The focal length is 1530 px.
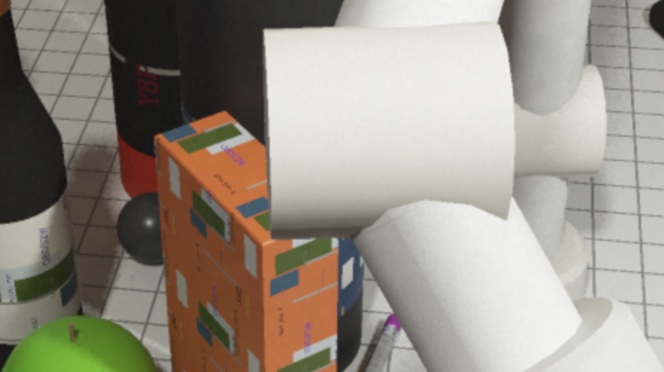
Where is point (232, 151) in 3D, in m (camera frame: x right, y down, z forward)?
(-0.042, -0.015, 0.648)

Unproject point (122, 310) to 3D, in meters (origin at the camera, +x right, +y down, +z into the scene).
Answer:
(-0.114, 0.067, 0.824)

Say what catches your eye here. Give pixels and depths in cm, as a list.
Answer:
- bottle (0, 176): 68.3 cm

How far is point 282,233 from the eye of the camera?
399mm

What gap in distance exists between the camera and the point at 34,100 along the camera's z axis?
69.1 cm

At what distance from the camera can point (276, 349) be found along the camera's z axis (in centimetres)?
63.6

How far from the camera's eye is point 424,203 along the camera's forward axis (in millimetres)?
390

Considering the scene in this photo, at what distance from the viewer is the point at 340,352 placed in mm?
778

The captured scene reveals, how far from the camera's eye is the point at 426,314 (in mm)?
398

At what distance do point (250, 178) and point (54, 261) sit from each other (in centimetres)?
14.2

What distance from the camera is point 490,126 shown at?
38.4cm

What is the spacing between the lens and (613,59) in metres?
1.029
